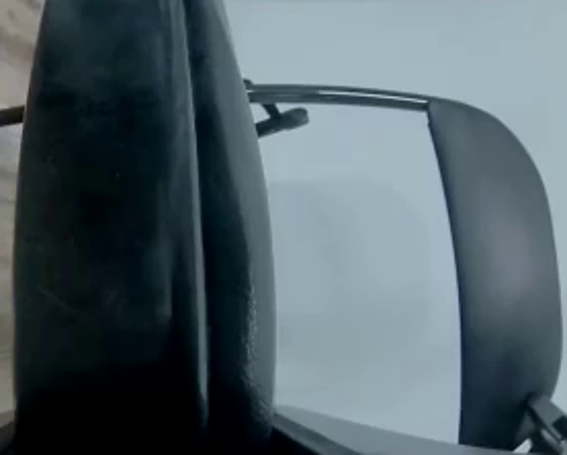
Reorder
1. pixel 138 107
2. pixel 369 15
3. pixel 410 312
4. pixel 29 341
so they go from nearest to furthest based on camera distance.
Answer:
pixel 29 341
pixel 138 107
pixel 410 312
pixel 369 15

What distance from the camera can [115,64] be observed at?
85mm

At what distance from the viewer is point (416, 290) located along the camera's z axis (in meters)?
0.672

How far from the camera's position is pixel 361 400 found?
2.126 feet

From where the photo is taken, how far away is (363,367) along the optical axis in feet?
2.171

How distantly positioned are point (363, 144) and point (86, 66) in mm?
722

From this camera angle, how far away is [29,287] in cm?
6.3

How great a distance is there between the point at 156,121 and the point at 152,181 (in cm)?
1.9

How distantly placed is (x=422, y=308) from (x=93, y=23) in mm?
715

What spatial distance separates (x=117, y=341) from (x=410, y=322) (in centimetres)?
68.8

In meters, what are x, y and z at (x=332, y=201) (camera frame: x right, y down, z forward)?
(0.109, -0.056, 0.732)

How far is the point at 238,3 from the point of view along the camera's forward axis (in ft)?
2.955

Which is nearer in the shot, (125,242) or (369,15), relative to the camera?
(125,242)

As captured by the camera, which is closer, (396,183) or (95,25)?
(95,25)

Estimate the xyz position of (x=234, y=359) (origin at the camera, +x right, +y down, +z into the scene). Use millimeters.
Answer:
(-12, 38, 86)

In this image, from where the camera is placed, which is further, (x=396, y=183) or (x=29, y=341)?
(x=396, y=183)

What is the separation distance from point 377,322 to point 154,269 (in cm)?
66.8

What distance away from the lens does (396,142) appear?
2.424 feet

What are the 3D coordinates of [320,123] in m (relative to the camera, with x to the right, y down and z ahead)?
(0.093, -0.239, 0.758)

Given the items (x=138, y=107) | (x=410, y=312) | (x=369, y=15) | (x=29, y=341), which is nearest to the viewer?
(x=29, y=341)

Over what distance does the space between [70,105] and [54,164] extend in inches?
0.83

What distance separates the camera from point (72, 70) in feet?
0.264

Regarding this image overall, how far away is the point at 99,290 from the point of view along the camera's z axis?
7.0 centimetres
